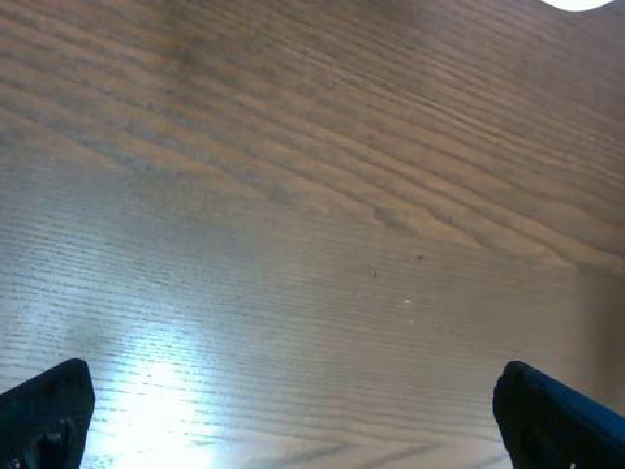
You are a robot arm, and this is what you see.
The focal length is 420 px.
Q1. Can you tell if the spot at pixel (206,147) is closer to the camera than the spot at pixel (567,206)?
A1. yes

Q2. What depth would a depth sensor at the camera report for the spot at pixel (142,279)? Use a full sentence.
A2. The spot at pixel (142,279) appears at a camera distance of 26.3 centimeters.

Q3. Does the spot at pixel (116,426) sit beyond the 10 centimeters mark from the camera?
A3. yes

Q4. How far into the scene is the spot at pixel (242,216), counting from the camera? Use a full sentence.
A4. Measured from the camera, the spot at pixel (242,216) is 27.5 centimeters away.

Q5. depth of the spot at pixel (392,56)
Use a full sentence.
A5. The depth of the spot at pixel (392,56) is 28.4 centimeters.

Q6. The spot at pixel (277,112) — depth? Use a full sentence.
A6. The distance between the camera and the spot at pixel (277,112) comes out to 26.8 centimeters.

